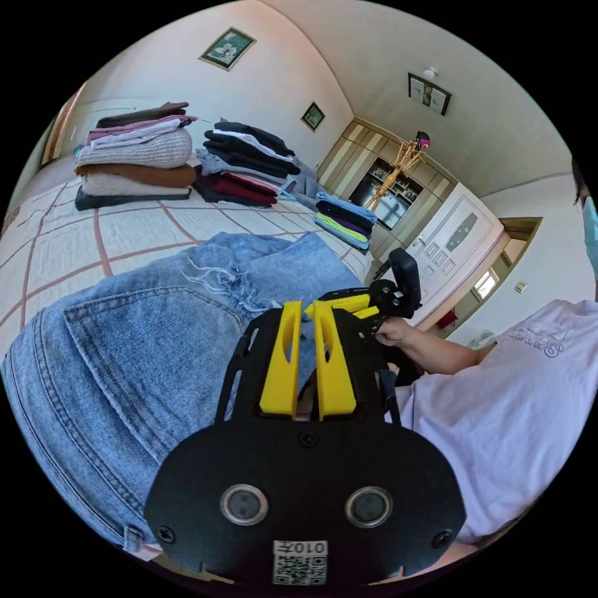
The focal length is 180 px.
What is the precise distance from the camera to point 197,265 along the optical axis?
0.850ft

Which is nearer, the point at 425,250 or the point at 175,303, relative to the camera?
the point at 175,303

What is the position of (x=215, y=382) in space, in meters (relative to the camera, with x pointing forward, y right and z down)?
(0.164, -0.091, 0.083)

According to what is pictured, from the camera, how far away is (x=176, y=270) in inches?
8.20

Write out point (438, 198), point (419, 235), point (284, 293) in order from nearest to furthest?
point (284, 293)
point (419, 235)
point (438, 198)

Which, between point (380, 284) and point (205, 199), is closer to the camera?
point (380, 284)

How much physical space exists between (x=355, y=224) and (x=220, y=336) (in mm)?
1147

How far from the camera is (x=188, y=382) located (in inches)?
5.76

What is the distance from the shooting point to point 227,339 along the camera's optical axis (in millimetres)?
205

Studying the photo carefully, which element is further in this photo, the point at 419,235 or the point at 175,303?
the point at 419,235

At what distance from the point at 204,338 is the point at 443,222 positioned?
3.126 metres

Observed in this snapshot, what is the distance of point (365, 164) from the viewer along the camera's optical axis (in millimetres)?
3347

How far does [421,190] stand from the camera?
121.90 inches

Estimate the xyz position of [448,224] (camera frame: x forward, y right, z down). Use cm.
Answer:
(188.2, 221.8, -120.4)

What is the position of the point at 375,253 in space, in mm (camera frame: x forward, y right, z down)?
(4205, 1960, -1351)

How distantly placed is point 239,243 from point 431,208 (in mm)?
4808

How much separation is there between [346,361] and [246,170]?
0.757m

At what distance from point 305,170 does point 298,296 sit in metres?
3.944

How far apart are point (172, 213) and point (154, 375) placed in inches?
18.62

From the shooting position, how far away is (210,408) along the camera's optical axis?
0.486 ft

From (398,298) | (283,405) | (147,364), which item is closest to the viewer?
(283,405)

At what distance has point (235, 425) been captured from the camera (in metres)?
0.049

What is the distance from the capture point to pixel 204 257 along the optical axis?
11.24 inches
